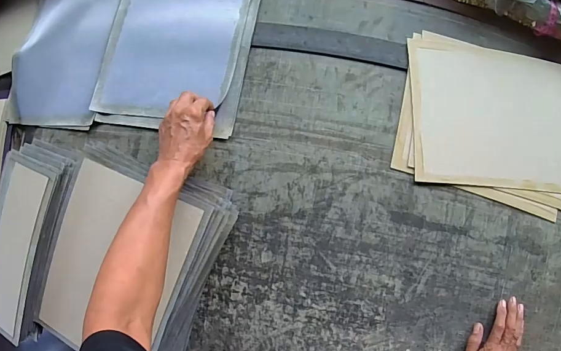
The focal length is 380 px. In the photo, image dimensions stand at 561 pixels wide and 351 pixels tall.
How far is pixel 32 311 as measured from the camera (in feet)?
1.78

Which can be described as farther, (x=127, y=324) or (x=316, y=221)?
(x=316, y=221)

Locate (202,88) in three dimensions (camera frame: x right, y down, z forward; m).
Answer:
(-0.124, -0.145, 0.597)

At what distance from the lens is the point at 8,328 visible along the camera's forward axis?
20.32 inches

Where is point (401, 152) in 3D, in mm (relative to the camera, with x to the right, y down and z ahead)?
(183, -40, 557)

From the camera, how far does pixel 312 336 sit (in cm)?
54.4

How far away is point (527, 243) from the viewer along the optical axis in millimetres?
517

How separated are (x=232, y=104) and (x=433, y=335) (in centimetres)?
48.1

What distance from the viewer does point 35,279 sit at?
543 mm

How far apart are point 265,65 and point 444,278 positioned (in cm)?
43.6

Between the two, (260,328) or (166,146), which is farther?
(260,328)

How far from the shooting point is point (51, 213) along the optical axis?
553 mm

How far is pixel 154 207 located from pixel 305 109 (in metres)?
0.28

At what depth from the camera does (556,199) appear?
518 millimetres

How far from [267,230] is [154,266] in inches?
8.39

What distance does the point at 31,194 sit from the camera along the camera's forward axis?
0.53 metres

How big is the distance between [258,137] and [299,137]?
0.06 m

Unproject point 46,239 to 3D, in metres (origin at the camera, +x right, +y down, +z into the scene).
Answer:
(-0.399, 0.095, 0.550)

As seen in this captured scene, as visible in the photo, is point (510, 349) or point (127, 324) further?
point (510, 349)

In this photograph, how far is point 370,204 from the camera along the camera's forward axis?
556 millimetres

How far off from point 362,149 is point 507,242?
28.0 centimetres
